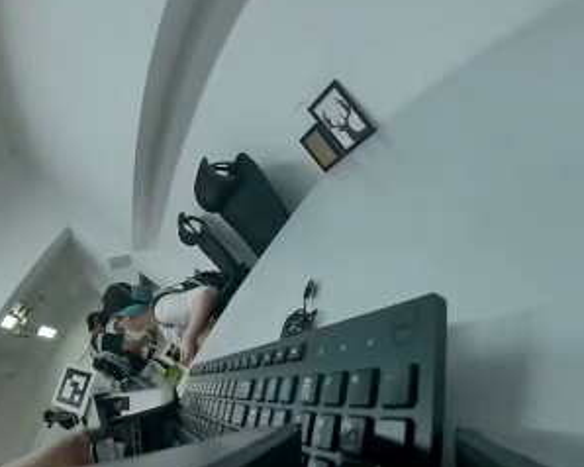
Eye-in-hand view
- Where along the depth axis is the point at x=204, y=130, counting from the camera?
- 131.8 centimeters.
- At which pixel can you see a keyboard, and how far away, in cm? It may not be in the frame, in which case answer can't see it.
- x=353, y=454, 8.6 centimeters
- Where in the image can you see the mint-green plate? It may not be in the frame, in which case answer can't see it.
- can't see it
